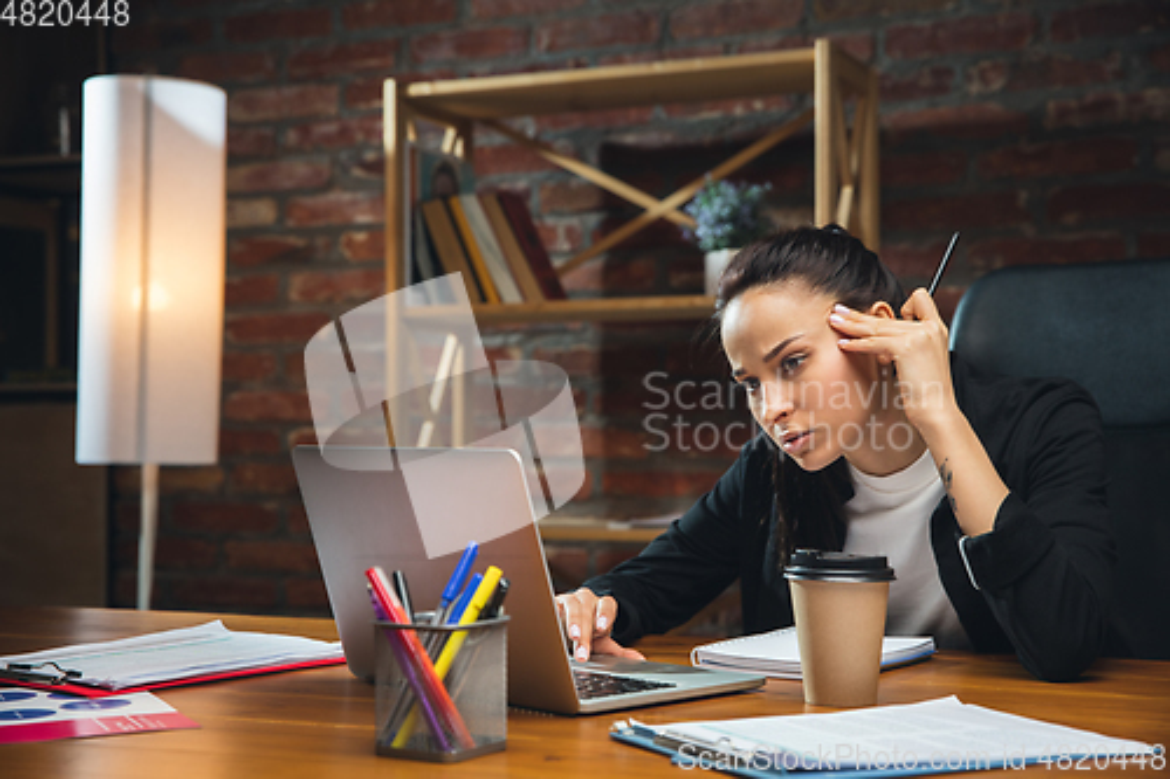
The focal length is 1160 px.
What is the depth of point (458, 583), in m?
0.703
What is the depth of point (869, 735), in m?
0.678
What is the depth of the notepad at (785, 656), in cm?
100.1
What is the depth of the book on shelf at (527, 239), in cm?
217.8
